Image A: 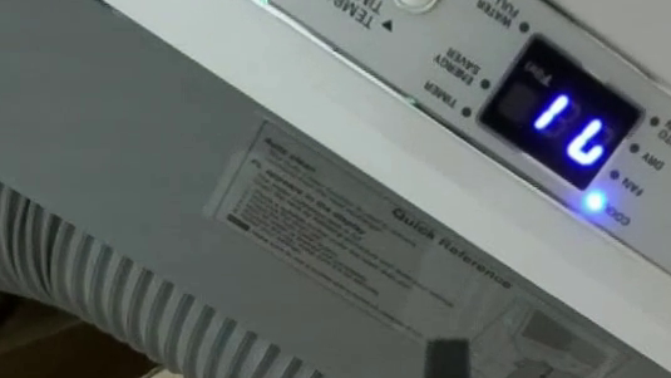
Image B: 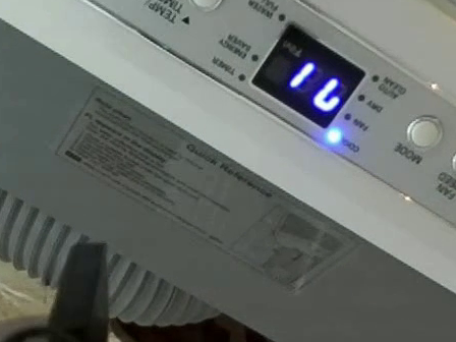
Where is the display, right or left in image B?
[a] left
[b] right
b

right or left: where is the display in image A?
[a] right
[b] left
a

